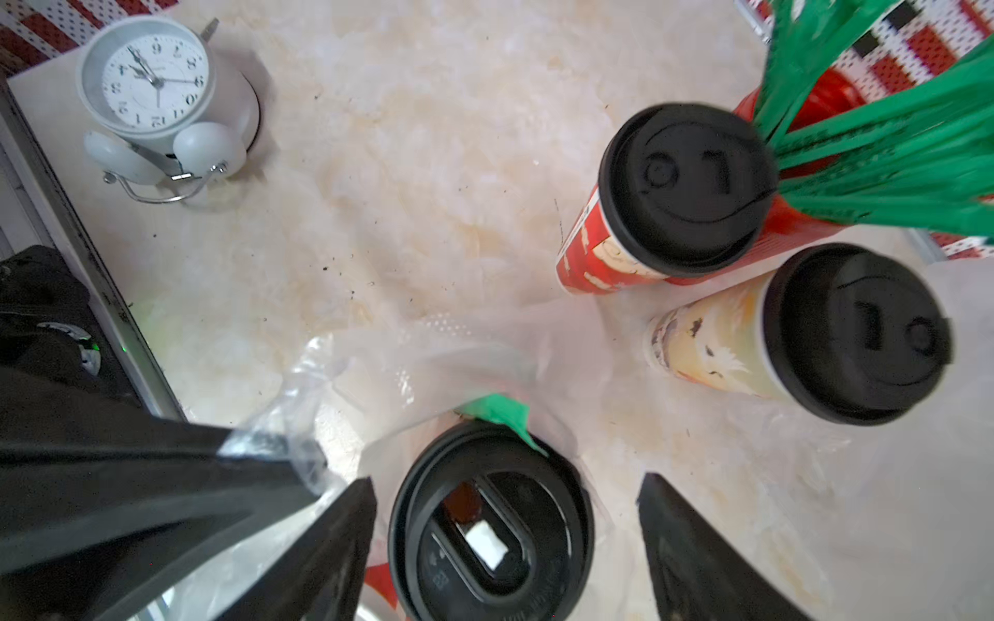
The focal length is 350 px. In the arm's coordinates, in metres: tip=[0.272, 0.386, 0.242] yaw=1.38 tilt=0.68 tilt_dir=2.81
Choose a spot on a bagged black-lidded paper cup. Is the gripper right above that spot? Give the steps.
Bagged black-lidded paper cup: pixel (488, 536)
Spot straight below the gripper: (488, 465)
Offset right in the image ≈ 0.002 m
Offset up in the image ≈ -0.027 m
Image right, in the arm's axes = (cos(yaw), sin(yaw)) = (cos(1.38), sin(1.38)) = (0.190, 0.982)
Image up, in the arm's axes = (-sin(yaw), cos(yaw)) = (-0.982, 0.190)
Move = offset right × image right + offset up × image up = 0.002 × (0.190, 0.982) + (-0.027) × (-0.982, 0.190) = (0.027, -0.003) m
Target = tip + move = (0.272, 0.386) + (0.027, -0.003) = (0.299, 0.383) m
Length of the move = √(0.027² + (-0.003)²) = 0.027 m
Lined up (within 0.02 m)? 0.027 ≥ 0.02, so no
